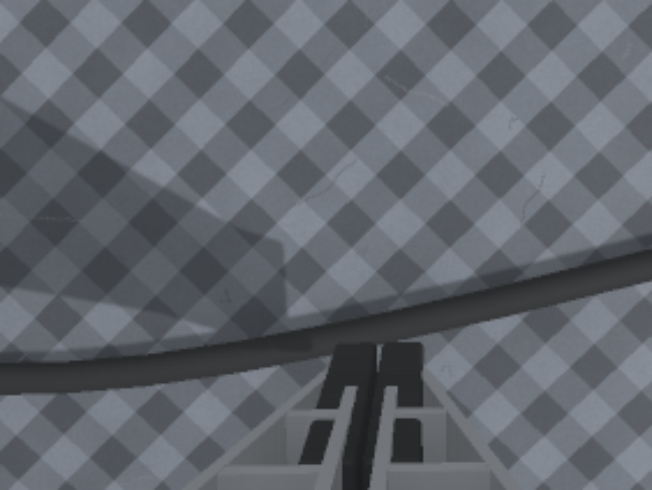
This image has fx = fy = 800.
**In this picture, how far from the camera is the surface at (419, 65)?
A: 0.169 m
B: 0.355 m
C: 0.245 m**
A

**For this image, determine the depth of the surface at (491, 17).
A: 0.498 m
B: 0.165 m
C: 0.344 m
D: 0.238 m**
B

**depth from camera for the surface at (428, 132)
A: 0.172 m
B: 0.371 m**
A

